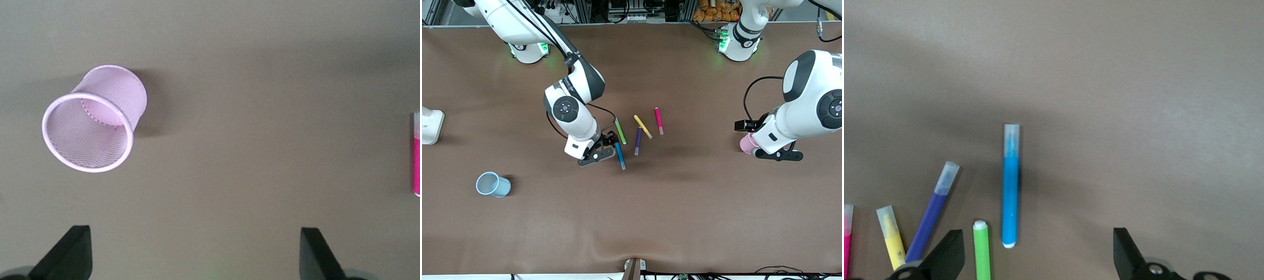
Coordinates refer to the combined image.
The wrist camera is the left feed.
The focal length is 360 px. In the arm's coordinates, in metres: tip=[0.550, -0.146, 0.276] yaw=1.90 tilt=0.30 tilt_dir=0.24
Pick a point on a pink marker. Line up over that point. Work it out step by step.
Pink marker: pixel (419, 155)
Where the gripper would land: (215, 77)
Error right in the image ≈ 0.268 m
Error up in the image ≈ -0.112 m
Image right, in the arm's axes = (cos(yaw), sin(yaw)) = (cos(1.90), sin(1.90)) = (-0.323, 0.946)
Image up, in the arm's axes = (-sin(yaw), cos(yaw)) = (-0.946, -0.323)
Move = error right × image right + error up × image up = 0.268 × (-0.323, 0.946) + (-0.112) × (-0.946, -0.323) = (0.019, 0.290) m
Target = tip + move = (0.550, -0.146) + (0.019, 0.290) = (0.569, 0.144) m
Length of the move = √(0.019² + 0.290²) = 0.291 m
Lined up already (within 0.02 m)? 0.291 ≥ 0.02, so no
